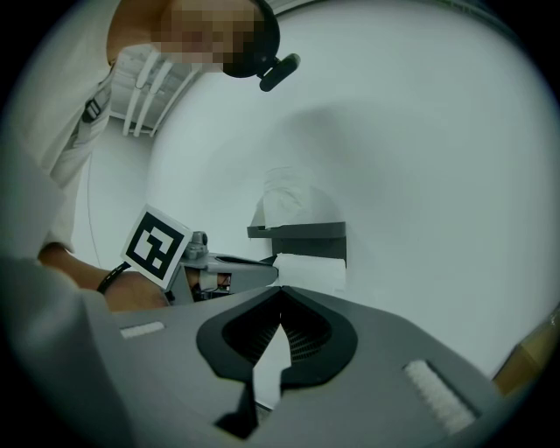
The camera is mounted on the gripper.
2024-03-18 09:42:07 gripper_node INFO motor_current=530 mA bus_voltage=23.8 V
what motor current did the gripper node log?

It logged a motor current of 530 mA.

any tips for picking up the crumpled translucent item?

Pinch gently, it looks thin and flimsy.

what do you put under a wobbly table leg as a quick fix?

A folded piece of card.

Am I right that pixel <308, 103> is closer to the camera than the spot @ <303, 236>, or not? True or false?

False.

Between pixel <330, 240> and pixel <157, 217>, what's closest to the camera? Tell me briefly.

Pixel <157, 217>, I think.

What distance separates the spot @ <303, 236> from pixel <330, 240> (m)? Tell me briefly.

roughly 0.096 meters

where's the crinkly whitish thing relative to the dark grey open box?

It's right by the box's dark rim, on the side away from the near gripper.

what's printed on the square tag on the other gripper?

A black and white blocky marker pattern.

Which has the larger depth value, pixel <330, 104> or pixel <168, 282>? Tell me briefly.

That's pixel <330, 104>.

